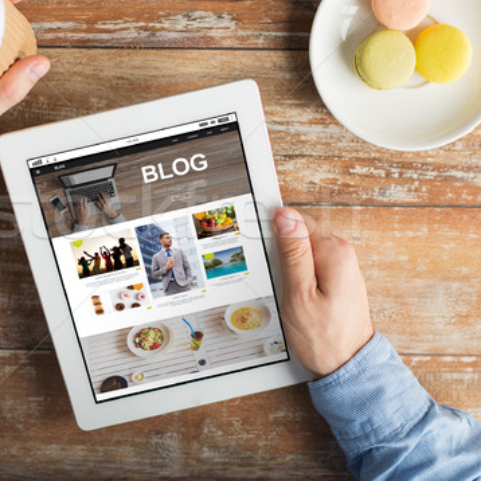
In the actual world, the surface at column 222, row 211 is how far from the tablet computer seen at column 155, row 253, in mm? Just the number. 61
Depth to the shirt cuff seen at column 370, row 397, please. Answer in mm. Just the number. 599
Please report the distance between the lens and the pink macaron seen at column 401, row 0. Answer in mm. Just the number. 578
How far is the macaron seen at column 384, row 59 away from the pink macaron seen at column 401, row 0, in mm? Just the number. 47
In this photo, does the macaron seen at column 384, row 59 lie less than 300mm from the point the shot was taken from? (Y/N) N
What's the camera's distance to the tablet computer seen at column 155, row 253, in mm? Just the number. 575
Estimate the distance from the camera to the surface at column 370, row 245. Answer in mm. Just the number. 648
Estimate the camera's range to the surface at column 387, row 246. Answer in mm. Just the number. 649
